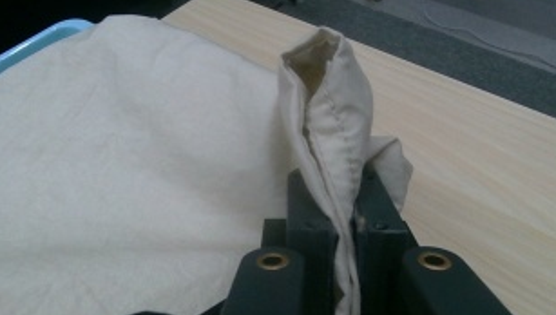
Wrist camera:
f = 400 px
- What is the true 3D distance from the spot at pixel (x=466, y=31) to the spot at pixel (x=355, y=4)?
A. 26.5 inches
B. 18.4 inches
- B. 18.4 inches
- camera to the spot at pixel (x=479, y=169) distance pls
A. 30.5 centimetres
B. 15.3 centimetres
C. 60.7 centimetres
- A. 30.5 centimetres
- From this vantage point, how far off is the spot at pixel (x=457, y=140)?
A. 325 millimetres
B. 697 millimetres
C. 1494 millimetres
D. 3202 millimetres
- A. 325 millimetres
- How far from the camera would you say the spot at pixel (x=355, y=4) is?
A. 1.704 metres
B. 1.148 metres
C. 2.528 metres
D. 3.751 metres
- A. 1.704 metres
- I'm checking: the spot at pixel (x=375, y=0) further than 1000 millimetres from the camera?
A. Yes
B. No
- A. Yes
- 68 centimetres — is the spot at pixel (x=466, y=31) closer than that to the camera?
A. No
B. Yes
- A. No
